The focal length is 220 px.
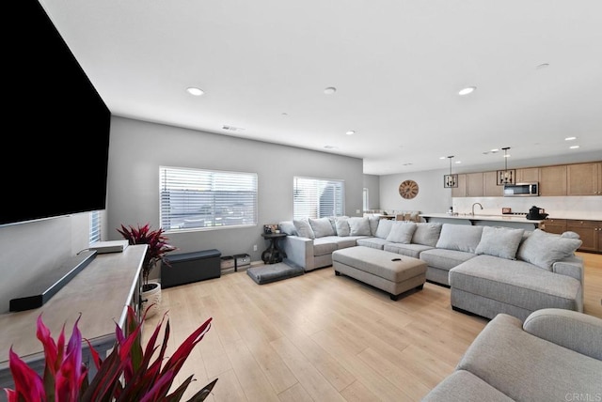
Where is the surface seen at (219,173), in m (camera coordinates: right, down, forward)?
(-1.55, -0.53, 4.17)

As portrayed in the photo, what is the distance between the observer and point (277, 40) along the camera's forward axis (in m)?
1.74

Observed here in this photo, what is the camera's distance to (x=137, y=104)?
286cm

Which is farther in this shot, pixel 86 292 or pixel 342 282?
pixel 342 282

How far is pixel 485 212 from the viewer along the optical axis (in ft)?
23.9

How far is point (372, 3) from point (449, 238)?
3.55 metres

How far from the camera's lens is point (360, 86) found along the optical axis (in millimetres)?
2438

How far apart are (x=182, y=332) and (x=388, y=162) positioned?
22.8ft

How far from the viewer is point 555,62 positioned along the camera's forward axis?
6.51ft

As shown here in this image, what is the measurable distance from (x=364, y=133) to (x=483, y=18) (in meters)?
2.63

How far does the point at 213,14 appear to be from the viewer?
1.50m

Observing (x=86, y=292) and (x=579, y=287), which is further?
(x=579, y=287)

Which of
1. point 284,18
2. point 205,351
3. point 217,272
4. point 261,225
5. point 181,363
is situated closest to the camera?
point 181,363

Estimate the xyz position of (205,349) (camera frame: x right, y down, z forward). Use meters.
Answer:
(-0.87, 1.35, 1.99)

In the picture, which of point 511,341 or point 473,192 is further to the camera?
point 473,192

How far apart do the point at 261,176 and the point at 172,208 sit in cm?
175

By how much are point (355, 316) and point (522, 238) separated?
8.42 ft

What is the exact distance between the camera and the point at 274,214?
189 inches

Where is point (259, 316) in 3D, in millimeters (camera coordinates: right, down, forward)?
(-486, 1339, 2551)

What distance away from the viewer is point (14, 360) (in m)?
0.45

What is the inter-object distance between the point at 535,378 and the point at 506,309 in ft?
5.27

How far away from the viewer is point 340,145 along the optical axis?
4.99m

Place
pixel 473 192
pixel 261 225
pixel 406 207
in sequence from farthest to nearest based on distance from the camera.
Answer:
pixel 406 207 → pixel 473 192 → pixel 261 225
